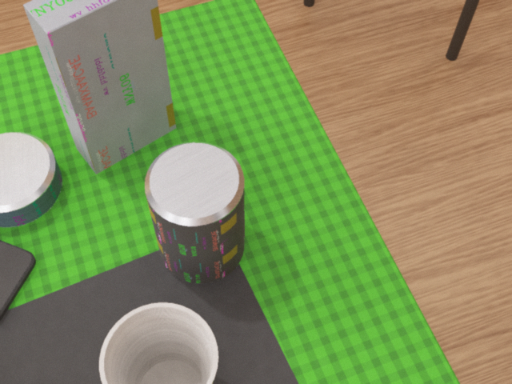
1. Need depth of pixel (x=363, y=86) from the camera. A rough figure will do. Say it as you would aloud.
one hundred fifty-six centimetres
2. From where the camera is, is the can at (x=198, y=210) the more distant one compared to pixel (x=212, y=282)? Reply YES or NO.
NO
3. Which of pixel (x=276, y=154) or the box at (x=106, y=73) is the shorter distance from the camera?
the box at (x=106, y=73)
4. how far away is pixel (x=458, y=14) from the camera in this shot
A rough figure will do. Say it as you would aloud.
one hundred sixty-nine centimetres
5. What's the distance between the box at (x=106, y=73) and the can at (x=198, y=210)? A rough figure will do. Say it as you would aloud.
fifteen centimetres
